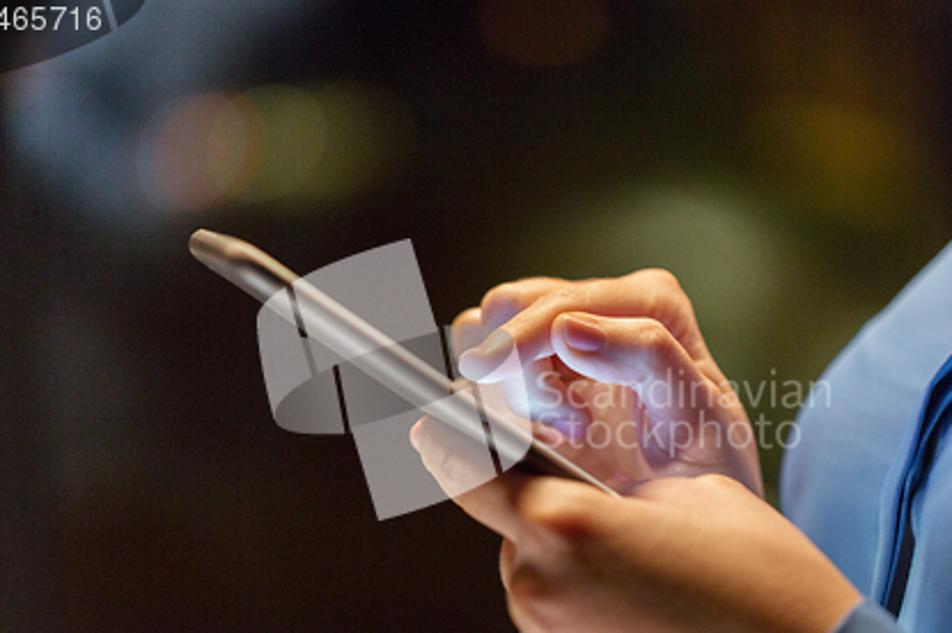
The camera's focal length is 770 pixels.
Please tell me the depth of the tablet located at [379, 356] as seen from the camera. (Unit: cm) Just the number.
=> 27.8
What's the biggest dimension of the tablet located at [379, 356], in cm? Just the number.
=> 18.0
